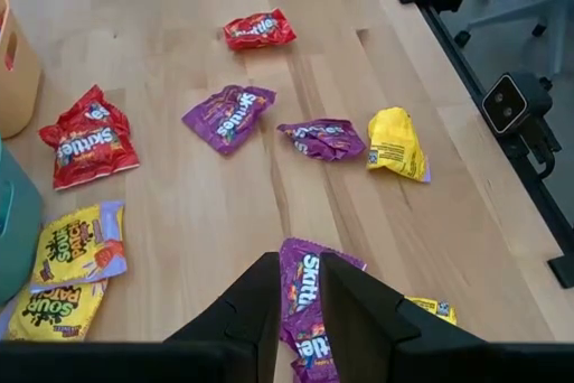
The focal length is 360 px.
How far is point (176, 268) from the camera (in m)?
0.311
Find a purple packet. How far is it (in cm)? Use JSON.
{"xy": [223, 118], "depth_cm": 37.5}
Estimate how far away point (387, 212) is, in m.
0.331
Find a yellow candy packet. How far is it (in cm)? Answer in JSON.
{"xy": [395, 150], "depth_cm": 33.3}
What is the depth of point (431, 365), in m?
0.048
